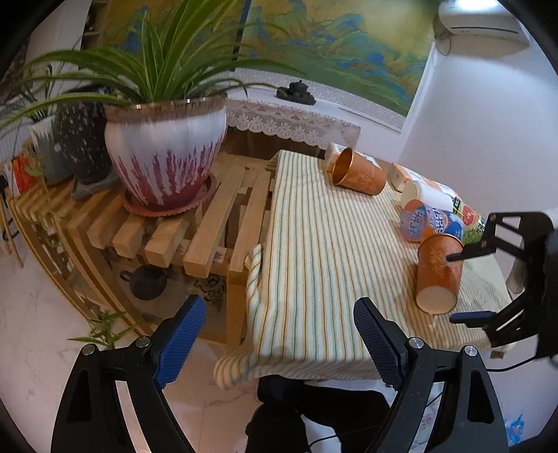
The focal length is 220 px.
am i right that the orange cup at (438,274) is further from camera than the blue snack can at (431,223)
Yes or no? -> No.
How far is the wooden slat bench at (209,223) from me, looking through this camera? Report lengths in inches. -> 10.7 in.
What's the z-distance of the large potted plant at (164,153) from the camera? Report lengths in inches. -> 7.1 in.
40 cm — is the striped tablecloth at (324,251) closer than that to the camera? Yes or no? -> Yes.
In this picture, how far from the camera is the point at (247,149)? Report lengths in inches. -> 62.9 in.
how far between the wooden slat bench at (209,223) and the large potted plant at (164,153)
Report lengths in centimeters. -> 11.5 cm.
